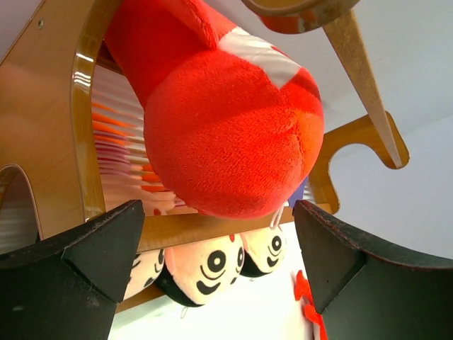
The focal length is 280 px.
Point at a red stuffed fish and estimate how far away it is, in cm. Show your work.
Location: (233, 132)
Endpoints: (160, 177), (248, 34)
Size in pixels = √((248 - 160)² + (177 - 34)²) = 168 px
Real size ≈ 8.7 cm
Depth = focal length · real size / size in pixels = 280 · 8.7 / 168 = 14.5 cm
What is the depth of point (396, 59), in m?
0.399
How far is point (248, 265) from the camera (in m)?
0.361
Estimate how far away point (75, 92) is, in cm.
13.1
